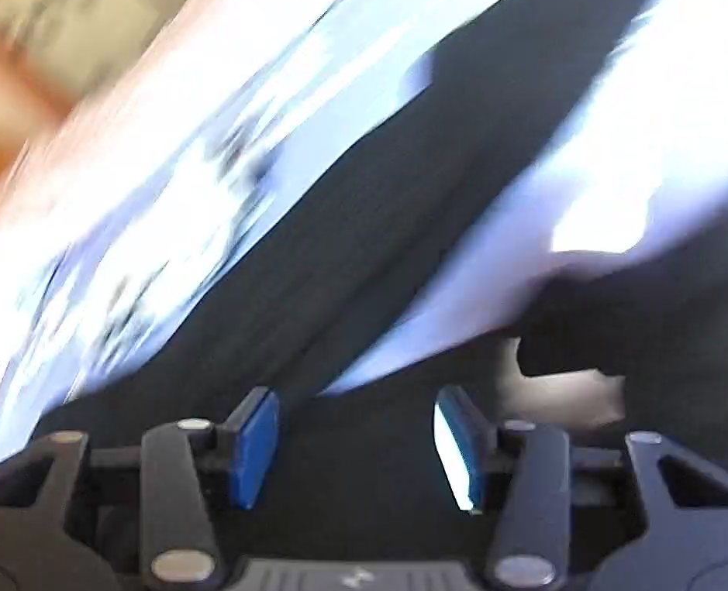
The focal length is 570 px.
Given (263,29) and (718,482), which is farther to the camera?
(263,29)

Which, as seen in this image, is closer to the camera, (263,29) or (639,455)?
(639,455)

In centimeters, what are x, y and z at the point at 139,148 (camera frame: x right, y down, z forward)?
(-37.3, -24.2, 91.3)

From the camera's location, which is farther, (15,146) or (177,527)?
(15,146)

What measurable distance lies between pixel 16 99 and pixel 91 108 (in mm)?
677

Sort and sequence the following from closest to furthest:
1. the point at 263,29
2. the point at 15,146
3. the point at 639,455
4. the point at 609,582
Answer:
the point at 609,582 → the point at 639,455 → the point at 263,29 → the point at 15,146

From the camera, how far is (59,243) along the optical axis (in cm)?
102.8

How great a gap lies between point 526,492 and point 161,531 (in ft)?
0.155

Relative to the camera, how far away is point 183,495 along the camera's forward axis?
0.239ft

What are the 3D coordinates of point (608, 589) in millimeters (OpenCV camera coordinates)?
(26, 32, 53)

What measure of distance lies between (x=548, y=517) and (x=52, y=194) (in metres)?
1.314

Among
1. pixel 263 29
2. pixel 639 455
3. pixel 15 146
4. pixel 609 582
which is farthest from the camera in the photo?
pixel 15 146

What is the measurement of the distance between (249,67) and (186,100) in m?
0.121

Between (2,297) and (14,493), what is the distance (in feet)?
3.638

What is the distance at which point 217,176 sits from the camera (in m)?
0.526

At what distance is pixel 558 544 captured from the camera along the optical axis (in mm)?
63

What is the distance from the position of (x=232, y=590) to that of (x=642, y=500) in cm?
5.2

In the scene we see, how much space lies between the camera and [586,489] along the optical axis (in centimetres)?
8.4

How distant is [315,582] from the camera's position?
5.7 cm

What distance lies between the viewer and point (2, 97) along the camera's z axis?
1.838 m

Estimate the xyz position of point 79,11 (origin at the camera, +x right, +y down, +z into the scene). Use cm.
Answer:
(-105.8, -104.4, 182.5)

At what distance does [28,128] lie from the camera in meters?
1.890

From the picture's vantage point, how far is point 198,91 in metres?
0.863
